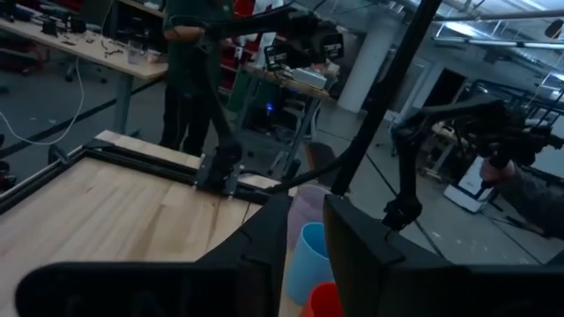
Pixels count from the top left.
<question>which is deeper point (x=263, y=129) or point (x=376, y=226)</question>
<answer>Point (x=263, y=129)</answer>
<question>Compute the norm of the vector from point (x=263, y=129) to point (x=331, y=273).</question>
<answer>2771 millimetres</answer>
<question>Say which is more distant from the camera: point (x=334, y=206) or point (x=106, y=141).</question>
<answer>Point (x=106, y=141)</answer>
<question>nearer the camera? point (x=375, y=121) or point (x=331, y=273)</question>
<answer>Point (x=331, y=273)</answer>
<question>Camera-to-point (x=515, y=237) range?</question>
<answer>3755 millimetres</answer>
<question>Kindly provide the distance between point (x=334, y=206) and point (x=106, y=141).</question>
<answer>950 millimetres</answer>
